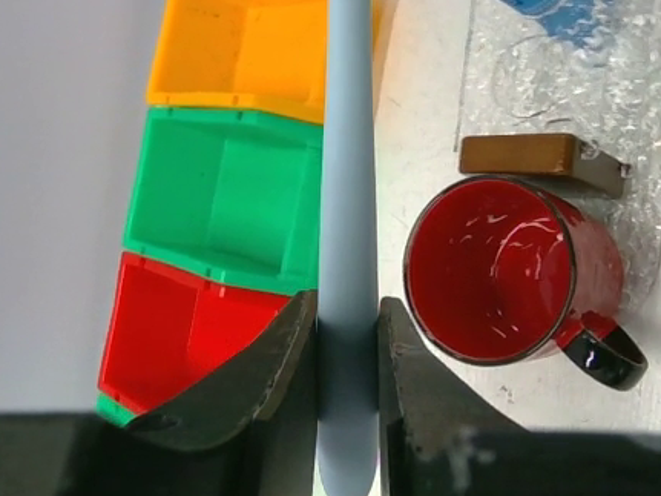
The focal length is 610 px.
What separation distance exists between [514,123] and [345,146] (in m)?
0.274

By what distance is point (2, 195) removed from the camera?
0.587 m

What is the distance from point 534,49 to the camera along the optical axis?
35.7 centimetres

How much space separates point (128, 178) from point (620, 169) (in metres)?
0.532

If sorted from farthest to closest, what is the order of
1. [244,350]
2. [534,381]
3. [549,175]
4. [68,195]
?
[68,195] → [534,381] → [549,175] → [244,350]

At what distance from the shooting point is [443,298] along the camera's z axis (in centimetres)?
31.2

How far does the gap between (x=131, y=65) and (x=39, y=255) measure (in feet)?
0.738

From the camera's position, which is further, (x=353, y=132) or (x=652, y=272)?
(x=652, y=272)

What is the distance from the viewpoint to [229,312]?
528 millimetres

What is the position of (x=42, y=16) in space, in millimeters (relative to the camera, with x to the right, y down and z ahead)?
(-279, -225, 596)

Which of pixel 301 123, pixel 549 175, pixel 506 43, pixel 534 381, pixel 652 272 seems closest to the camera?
pixel 549 175

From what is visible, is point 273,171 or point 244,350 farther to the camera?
point 273,171

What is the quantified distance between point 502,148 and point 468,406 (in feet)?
0.721

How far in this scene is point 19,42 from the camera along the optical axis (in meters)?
0.584

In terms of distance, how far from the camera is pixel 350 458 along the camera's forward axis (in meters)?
0.129

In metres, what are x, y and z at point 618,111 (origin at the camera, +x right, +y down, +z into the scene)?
(0.158, -0.075, 0.319)

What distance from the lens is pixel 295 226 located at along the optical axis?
16.66 inches

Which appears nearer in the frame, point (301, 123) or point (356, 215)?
point (356, 215)

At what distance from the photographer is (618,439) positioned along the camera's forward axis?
3.2 centimetres

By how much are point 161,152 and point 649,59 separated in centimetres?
37.0

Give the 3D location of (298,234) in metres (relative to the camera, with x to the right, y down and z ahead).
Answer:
(-0.022, -0.010, 0.424)

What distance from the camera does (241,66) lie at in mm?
544

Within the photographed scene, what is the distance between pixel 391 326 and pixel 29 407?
0.615 meters
